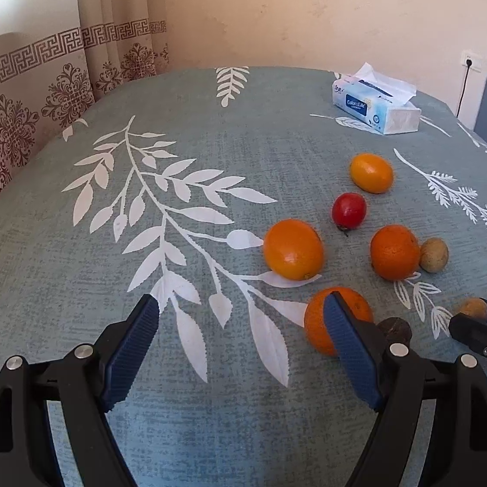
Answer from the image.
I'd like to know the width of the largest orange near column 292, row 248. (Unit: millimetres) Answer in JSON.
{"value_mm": 37}
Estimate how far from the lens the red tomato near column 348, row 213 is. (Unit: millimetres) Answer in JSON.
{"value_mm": 188}
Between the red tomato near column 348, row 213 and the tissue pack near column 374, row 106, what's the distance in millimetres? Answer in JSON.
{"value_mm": 228}
